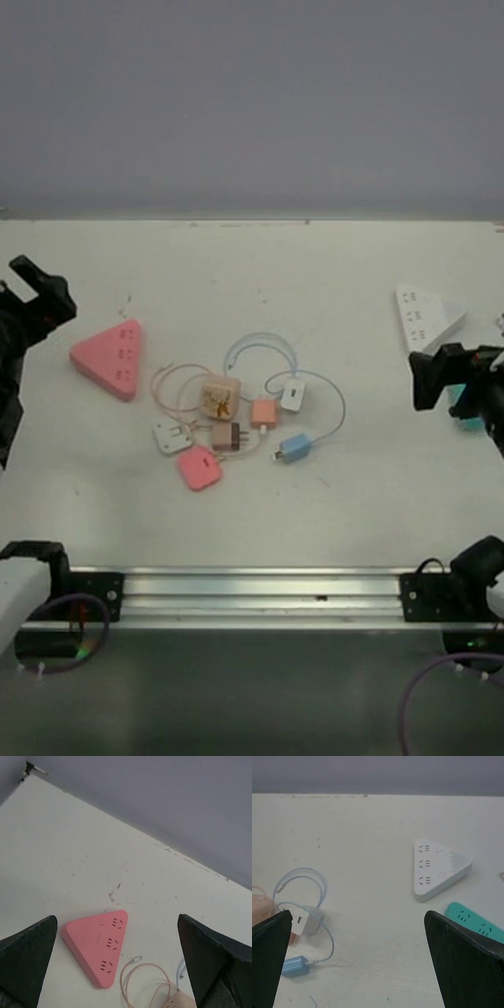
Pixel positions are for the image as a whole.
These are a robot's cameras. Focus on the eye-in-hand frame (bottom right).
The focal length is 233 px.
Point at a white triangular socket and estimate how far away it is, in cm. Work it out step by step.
Location: (441, 868)
Edges: (413, 870), (470, 870)
Span in the image = 470 - 413 = 57 px
Actual span ≈ 11.5 cm
Distance = focal length * actual span / span in the image = 233 * 11.5 / 57 = 47.0 cm
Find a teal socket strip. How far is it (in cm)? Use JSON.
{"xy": [487, 928], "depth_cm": 40.6}
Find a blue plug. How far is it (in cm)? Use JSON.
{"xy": [295, 966], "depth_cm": 41.4}
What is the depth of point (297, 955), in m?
0.47
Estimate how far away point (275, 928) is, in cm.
12.2
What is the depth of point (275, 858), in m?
0.60
